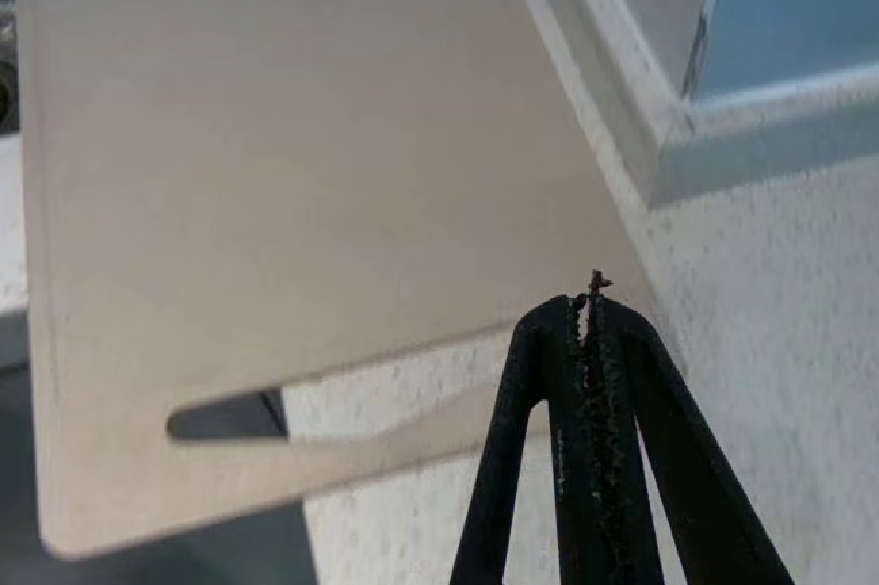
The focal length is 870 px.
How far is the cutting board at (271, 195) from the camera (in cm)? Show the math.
Real size: about 24.7 cm
Edges: (28, 238), (584, 140)
Size in the image = sqrt((584 - 28)^2 + (238 - 140)^2) = 565 px
Depth = focal length * real size / size in the image = 870 * 24.7 / 565 = 38.0 cm
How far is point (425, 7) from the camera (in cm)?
43.9
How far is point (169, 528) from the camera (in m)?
0.312
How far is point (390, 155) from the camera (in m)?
0.393
